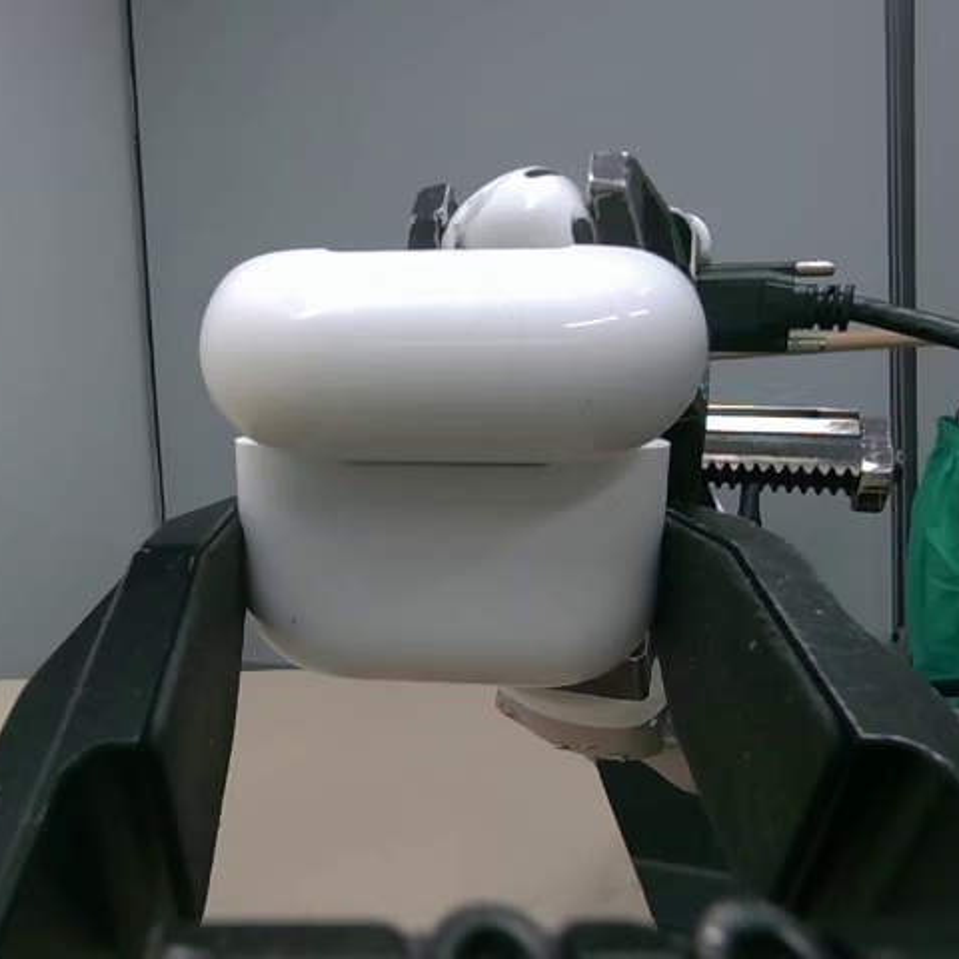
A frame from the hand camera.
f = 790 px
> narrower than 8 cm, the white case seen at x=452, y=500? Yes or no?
yes
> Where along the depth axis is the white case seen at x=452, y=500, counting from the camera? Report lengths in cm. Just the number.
8.6
